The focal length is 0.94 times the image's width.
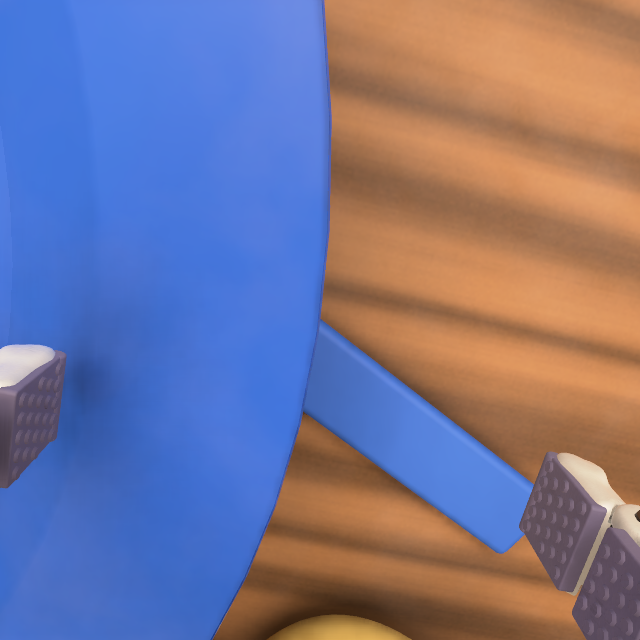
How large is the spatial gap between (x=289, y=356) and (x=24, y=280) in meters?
0.07

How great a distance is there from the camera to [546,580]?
0.28m

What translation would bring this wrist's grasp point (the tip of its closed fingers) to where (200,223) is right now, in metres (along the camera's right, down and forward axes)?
(-0.023, -0.052, -0.010)

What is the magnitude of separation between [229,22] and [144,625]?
0.16 metres

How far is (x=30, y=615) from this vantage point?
0.17m

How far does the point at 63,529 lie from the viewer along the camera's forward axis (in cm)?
16.5

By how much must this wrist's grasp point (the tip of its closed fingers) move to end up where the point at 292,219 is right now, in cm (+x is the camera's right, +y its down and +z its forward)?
(-0.2, -5.2, -1.4)

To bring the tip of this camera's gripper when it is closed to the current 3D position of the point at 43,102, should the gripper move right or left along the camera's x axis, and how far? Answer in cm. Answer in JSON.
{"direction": "left", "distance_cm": 6.0}

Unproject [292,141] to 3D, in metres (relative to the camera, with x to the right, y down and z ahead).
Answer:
(-0.006, -0.038, 0.128)

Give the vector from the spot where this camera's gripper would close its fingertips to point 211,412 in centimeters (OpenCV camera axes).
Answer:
(-2.3, -0.7, 0.2)

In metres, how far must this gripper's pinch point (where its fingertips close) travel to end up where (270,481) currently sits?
0.01

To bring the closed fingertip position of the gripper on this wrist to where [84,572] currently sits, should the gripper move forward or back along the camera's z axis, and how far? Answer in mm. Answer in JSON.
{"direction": "forward", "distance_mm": 20}

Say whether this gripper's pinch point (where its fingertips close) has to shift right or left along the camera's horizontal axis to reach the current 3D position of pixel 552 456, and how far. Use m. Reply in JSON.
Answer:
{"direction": "right", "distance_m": 0.060}

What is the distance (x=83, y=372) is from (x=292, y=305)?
5.8 cm

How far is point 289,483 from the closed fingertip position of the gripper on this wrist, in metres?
0.12

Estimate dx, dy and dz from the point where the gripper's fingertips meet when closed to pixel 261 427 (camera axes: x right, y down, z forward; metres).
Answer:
(-0.011, -0.004, 0.000)

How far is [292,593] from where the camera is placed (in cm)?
27.9

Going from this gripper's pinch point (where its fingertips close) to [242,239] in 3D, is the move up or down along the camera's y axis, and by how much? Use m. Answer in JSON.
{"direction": "up", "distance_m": 0.048}

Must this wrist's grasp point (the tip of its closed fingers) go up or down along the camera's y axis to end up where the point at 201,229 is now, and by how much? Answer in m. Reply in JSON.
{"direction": "up", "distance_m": 0.050}

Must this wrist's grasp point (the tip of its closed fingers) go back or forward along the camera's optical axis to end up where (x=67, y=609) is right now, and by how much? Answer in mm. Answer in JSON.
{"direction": "forward", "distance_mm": 24}
